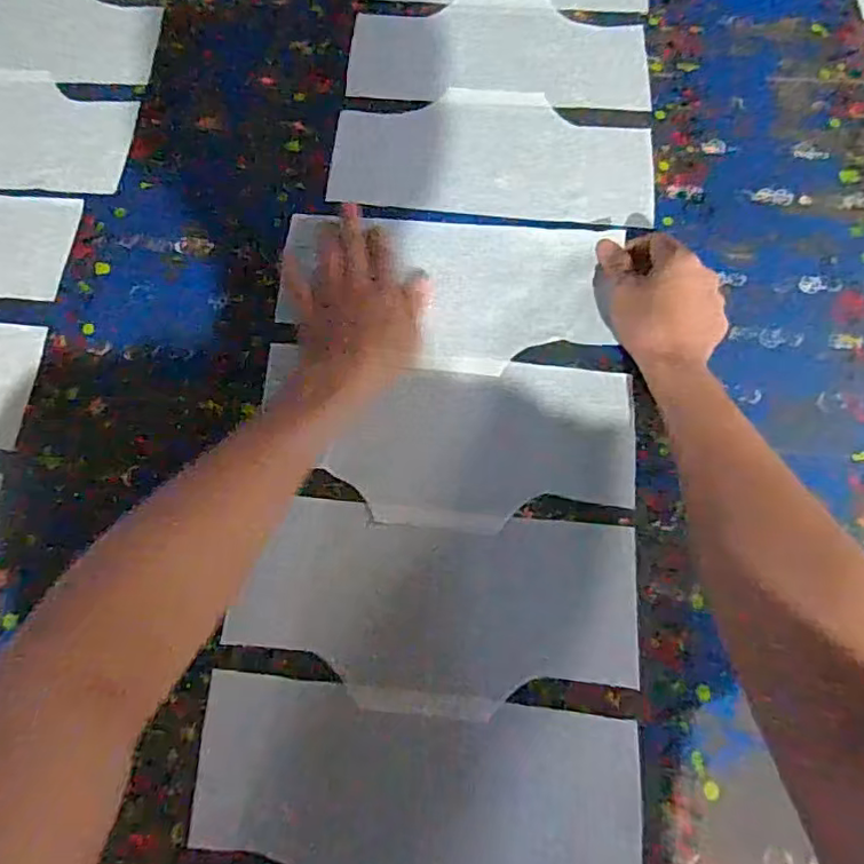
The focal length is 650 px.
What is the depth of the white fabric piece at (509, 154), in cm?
60.5
